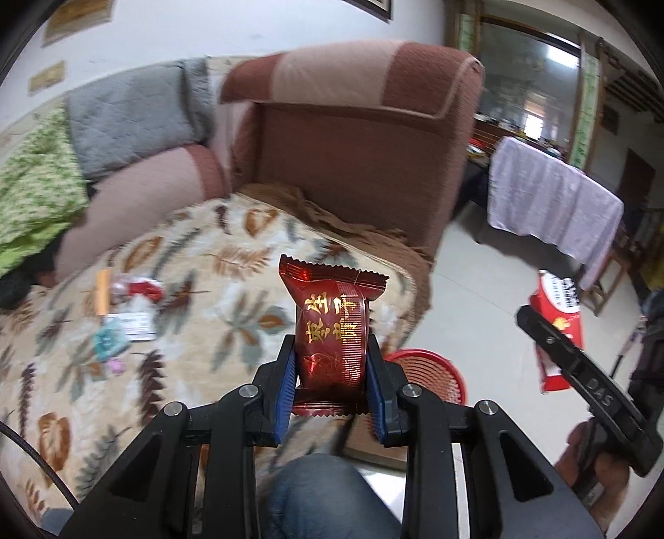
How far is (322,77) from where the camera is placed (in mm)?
537

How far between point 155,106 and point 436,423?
1065mm

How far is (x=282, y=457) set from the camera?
1.169 ft

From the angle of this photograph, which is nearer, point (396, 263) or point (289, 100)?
point (396, 263)

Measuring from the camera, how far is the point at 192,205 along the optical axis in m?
0.78

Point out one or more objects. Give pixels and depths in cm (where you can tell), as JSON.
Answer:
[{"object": "red mesh basket", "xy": [432, 375]}, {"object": "dark red snack packet", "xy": [331, 332], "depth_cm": 10.1}, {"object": "leaf-patterned blanket", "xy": [199, 270], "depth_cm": 51.9}, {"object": "lilac cloth", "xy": [552, 212]}]

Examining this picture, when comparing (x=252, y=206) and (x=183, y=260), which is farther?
(x=252, y=206)

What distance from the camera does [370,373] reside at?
9.1 centimetres

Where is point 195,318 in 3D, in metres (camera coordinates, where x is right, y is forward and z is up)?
(-0.246, 0.418, -0.077)

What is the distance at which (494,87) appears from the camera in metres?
1.83

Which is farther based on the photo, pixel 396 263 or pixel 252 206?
pixel 252 206

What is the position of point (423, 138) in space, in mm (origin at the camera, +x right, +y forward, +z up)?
(217, 505, 322)

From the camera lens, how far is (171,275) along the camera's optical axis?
1.648ft

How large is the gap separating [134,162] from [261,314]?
0.76m

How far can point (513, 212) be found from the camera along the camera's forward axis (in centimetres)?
129.1

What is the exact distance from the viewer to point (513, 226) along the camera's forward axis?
1.34m

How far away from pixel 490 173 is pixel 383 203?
1152mm

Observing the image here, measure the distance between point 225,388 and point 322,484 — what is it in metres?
0.19
